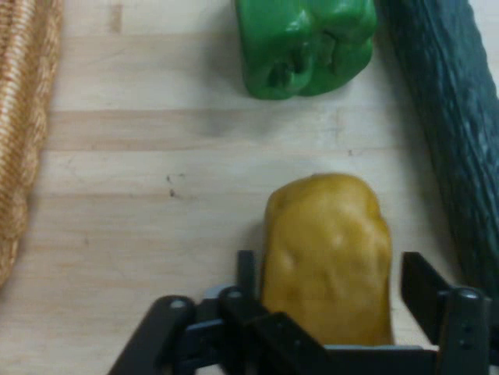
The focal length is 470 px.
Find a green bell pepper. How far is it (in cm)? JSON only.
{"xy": [305, 44], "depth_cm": 19.7}
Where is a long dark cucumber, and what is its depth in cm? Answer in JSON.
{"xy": [456, 117], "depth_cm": 20.3}
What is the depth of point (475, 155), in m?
0.196
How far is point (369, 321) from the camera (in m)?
0.160
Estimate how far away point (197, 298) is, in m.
0.226
